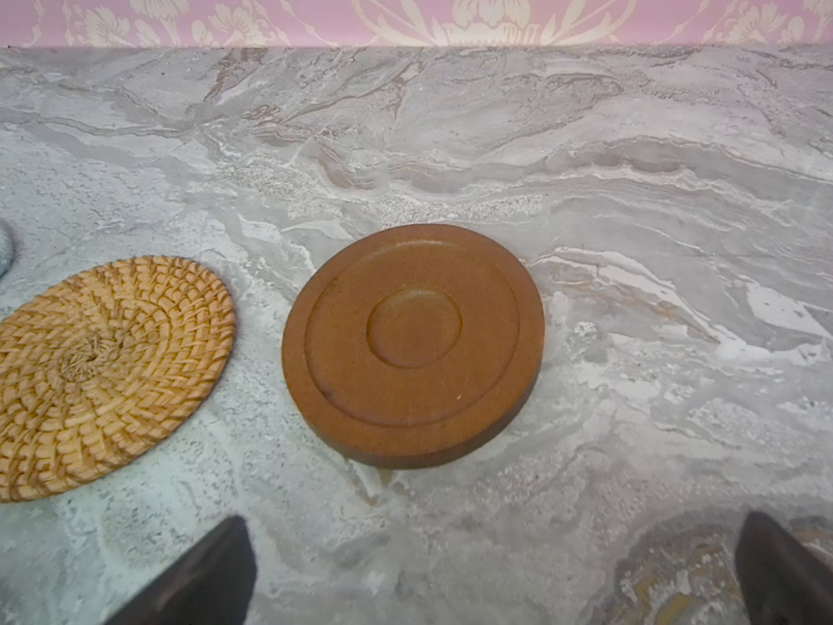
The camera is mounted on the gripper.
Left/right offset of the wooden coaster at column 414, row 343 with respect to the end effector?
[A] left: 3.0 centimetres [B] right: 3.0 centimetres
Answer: [A]
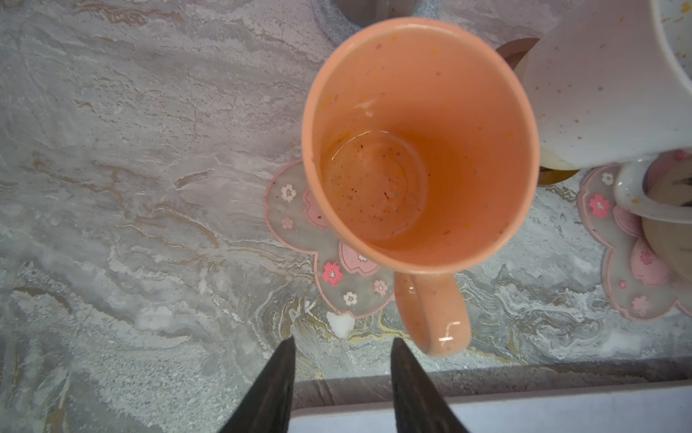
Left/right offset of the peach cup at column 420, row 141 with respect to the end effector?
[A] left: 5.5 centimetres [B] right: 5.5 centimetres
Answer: [B]
